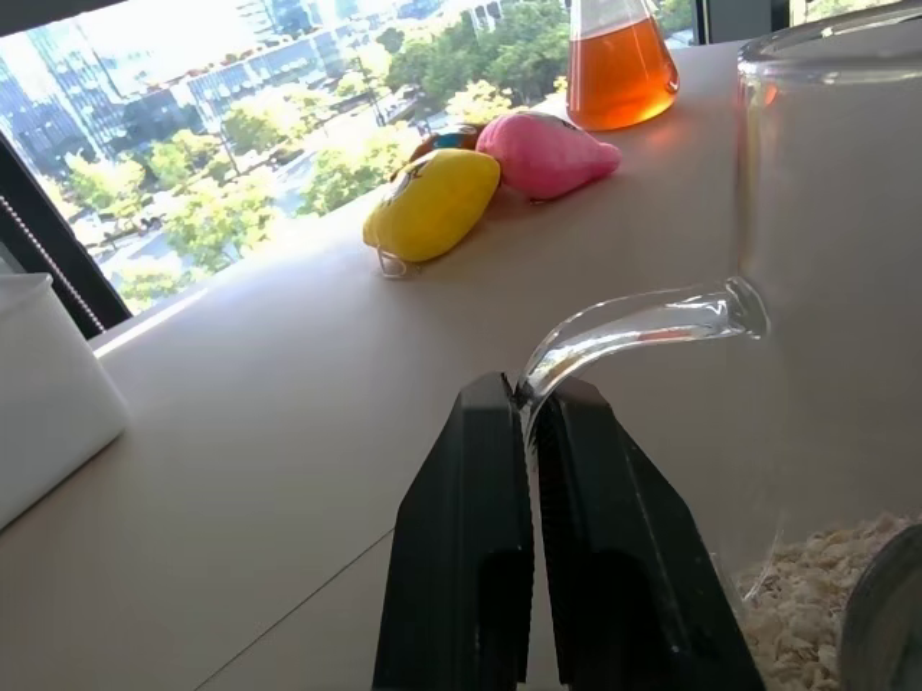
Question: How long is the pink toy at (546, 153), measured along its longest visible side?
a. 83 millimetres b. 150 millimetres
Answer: a.

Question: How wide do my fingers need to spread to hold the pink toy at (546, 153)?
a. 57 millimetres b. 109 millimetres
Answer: a.

